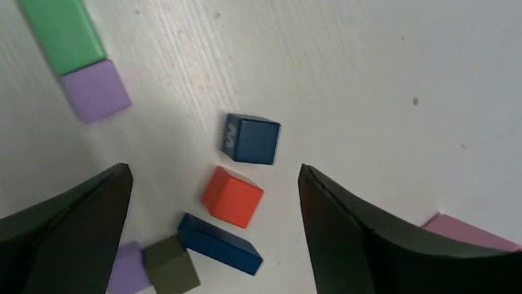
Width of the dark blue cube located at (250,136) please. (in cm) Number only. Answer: 3.7
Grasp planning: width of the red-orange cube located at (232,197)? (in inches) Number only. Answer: 1.5
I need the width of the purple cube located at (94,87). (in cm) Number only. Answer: 3.1
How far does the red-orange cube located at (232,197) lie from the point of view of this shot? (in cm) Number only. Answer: 24.0
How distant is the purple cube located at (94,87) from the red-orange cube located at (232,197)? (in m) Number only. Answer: 0.111
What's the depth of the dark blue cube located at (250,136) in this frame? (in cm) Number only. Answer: 23.7
